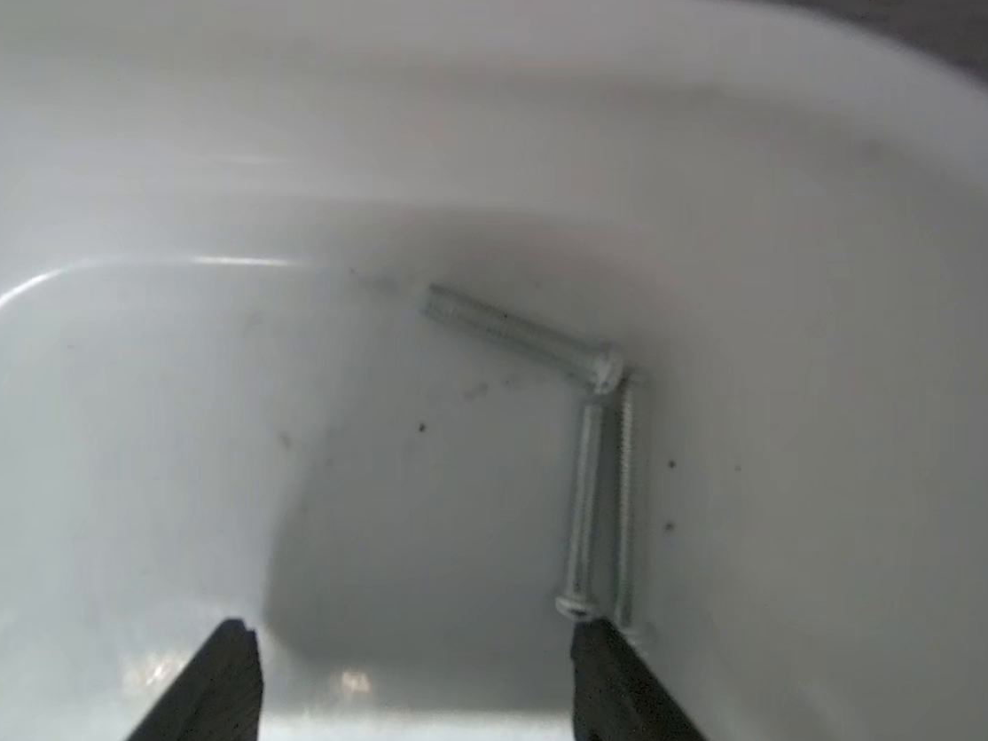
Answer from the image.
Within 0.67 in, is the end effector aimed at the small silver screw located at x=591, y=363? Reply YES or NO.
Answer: NO
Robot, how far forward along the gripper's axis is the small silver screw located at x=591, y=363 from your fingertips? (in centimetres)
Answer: 2.5
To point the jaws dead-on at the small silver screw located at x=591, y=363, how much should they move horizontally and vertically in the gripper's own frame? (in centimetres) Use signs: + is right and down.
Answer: 2.6, -3.4
